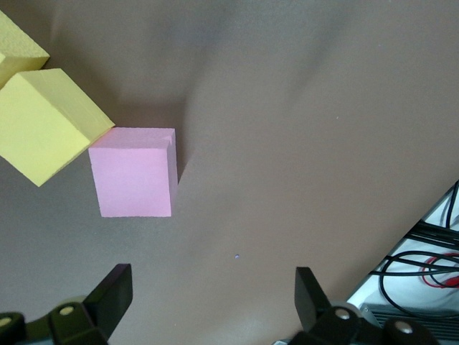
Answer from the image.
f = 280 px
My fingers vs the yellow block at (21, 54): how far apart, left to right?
14.2 centimetres left
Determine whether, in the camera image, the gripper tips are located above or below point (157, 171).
below
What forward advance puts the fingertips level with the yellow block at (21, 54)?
4.9 centimetres
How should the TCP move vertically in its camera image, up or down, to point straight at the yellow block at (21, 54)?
up
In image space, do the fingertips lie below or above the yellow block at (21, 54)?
below
